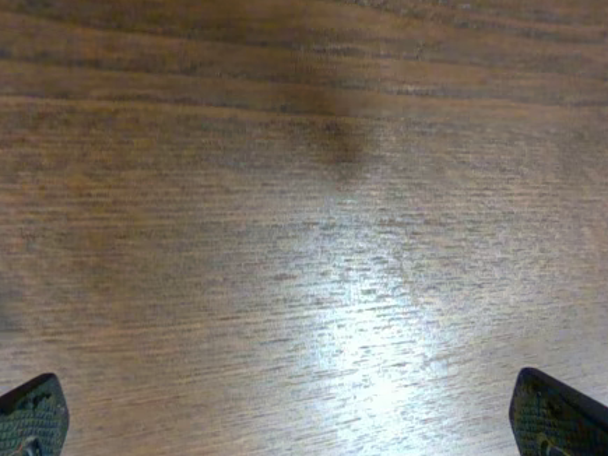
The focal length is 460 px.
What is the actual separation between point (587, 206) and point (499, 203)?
3.4 centimetres

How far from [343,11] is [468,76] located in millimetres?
35

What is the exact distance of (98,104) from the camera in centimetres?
8.4

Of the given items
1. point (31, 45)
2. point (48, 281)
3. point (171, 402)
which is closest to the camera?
point (31, 45)

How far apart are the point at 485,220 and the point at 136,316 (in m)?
0.097

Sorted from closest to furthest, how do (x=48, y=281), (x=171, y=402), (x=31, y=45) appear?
(x=31, y=45)
(x=48, y=281)
(x=171, y=402)

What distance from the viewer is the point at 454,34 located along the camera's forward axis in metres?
0.099

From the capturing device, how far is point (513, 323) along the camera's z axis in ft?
0.510

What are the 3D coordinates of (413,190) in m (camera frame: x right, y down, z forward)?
(0.027, -0.009, 0.116)

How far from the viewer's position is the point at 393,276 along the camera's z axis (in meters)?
0.128

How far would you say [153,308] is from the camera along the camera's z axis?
4.29 inches

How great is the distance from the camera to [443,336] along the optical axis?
0.147 meters

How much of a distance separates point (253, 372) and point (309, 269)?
0.121ft

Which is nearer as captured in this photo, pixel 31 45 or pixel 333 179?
pixel 31 45

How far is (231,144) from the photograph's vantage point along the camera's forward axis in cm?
9.6

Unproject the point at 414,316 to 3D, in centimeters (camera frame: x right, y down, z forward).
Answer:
(3.3, 2.7, 13.8)

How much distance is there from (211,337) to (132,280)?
0.090ft

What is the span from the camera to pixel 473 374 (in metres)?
0.163

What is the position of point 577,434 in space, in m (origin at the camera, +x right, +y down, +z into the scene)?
(0.045, 0.034, 0.075)

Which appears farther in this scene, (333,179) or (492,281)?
(492,281)

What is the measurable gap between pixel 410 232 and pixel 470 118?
32 mm

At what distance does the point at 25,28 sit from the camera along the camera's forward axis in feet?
0.246

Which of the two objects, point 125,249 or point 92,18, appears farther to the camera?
point 125,249
